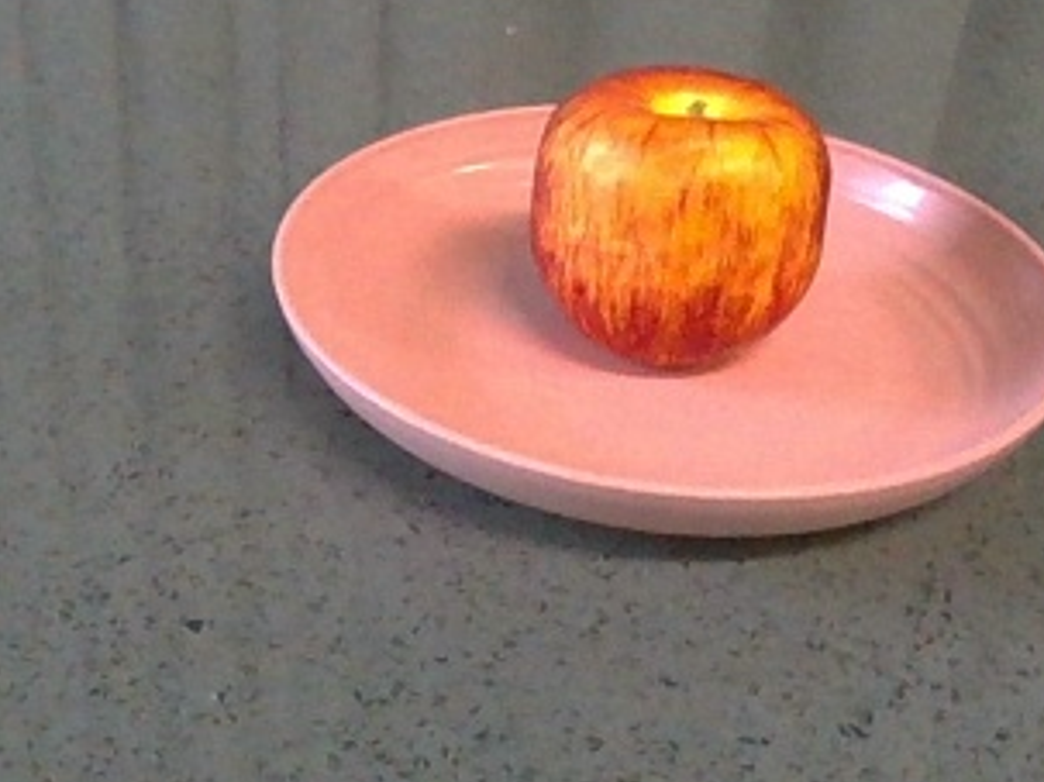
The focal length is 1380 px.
From this photo, how wide is the round red-and-yellow apple in m? A rough figure will do. Just the number.
Answer: 0.06
Could you work out the distance between the round red-and-yellow apple at [680, 180] and the plate at [925, 353] in m? A rough figure will do. Just the number.
Answer: 0.09
Report the depth value at the round red-and-yellow apple. In m, please. A rough figure will do. Just the number.
Answer: 0.29
